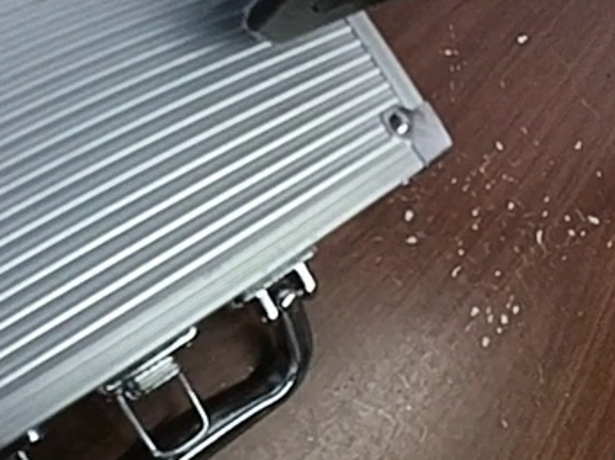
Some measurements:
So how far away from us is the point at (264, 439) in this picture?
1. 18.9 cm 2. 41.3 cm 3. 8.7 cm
1
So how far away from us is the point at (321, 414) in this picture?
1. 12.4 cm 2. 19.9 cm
2
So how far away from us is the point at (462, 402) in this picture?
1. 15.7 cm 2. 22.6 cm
2
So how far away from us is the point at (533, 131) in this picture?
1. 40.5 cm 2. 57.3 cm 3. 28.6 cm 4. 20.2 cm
3
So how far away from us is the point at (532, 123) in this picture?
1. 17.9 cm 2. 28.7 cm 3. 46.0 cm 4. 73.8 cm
2
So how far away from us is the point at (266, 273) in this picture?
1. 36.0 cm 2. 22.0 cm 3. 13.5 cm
3
